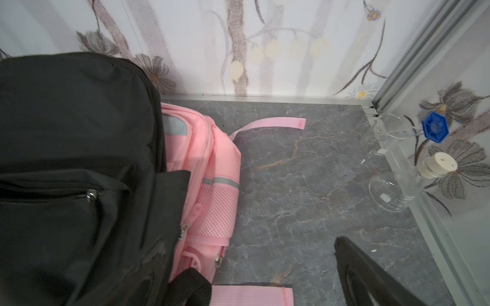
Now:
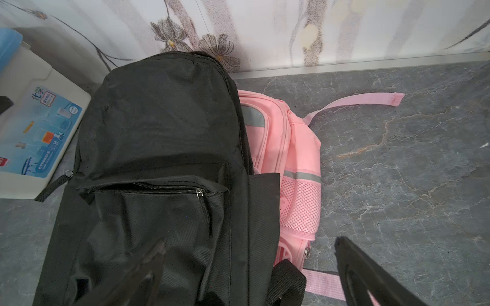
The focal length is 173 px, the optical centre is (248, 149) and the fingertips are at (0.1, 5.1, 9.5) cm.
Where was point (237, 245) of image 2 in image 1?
[128, 250]
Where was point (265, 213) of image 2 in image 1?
[167, 209]
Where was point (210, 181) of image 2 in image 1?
[106, 176]
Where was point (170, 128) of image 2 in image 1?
[72, 127]
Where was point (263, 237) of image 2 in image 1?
[161, 235]
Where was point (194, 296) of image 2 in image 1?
out of view
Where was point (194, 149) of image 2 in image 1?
[98, 149]
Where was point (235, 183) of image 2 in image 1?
[140, 183]
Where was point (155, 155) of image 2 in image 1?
[43, 156]
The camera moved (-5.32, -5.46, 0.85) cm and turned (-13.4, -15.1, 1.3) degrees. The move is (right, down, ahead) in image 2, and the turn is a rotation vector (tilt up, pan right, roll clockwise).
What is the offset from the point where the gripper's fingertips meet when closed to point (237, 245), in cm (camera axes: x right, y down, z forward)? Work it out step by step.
In image 1: (128, 250)
Lens distortion: small
Without the rotation = (128, 250) rotated by (13.4, 15.1, -1.3) degrees = (195, 195)
Disparity in y = 195 - 245 = -50 px
Pixels from centre = 195 - 149 = 46 px
Depth = (focal length * move down - pixels from centre * move ahead) / disparity = (173 * (-5.46) - 46 * 0.85) / (-50) = (-944.58 - 39.1) / (-50) = -983.68 / (-50) = 19.7 cm
Right of the camera: about -1.2 cm
Down from the camera: about 10.2 cm
From the fingertips = (right, down, depth) - fingertips = (-1.2, 10.2, 19.7) - (0.1, 5.1, 9.5) = (-1.3, 5.1, 10.2) cm
Between the fingers? no
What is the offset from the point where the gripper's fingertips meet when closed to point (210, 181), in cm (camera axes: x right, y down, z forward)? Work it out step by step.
In image 1: (106, 176)
Lens distortion: small
Without the rotation = (106, 176) rotated by (13.4, 15.1, -1.3) degrees = (171, 136)
Disparity in y = 136 - 181 = -45 px
Pixels from centre = 136 - 149 = -13 px
Depth = (focal length * move down - pixels from centre * move ahead) / disparity = (173 * (-5.46) - (-13) * 0.85) / (-45) = (-944.58 - (-11.05)) / (-45) = -933.53 / (-45) = 20.7 cm
Right of the camera: about -4.5 cm
Down from the camera: about 3.6 cm
From the fingertips = (right, down, depth) - fingertips = (-4.5, 3.6, 20.7) - (0.1, 5.1, 9.5) = (-4.6, -1.5, 11.2) cm
Between the fingers? no
